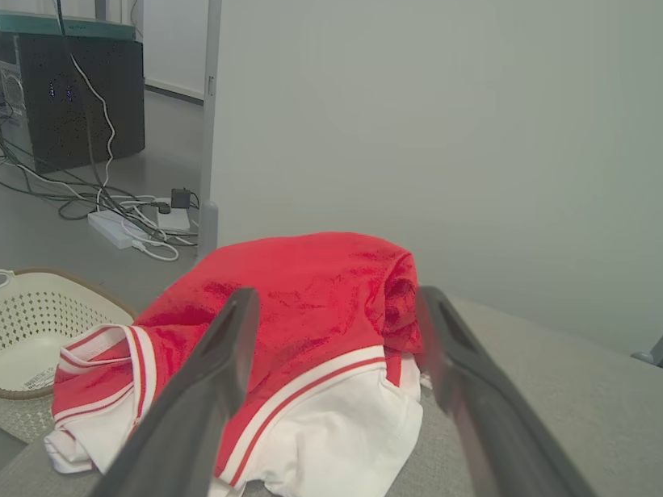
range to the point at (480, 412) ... 6.6 centimeters
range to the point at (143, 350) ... 27.9 centimeters
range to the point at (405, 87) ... 69.6 centimeters
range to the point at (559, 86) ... 61.7 centimeters
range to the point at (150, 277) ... 105.6 centimeters
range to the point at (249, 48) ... 76.4 centimeters
